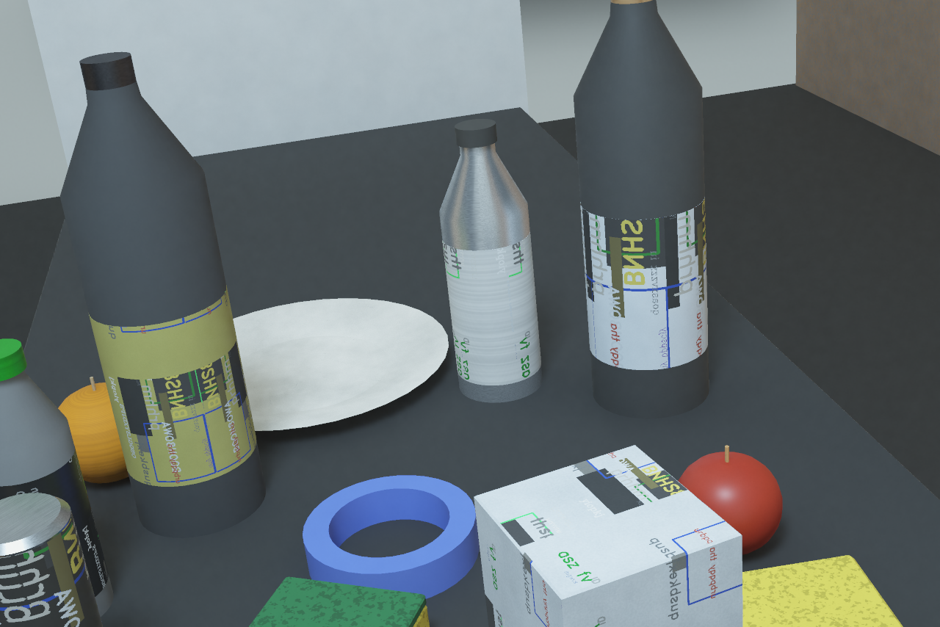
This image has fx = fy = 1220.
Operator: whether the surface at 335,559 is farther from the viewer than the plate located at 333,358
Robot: No
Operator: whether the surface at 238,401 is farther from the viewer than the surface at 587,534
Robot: Yes
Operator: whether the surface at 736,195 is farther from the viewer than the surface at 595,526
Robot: Yes
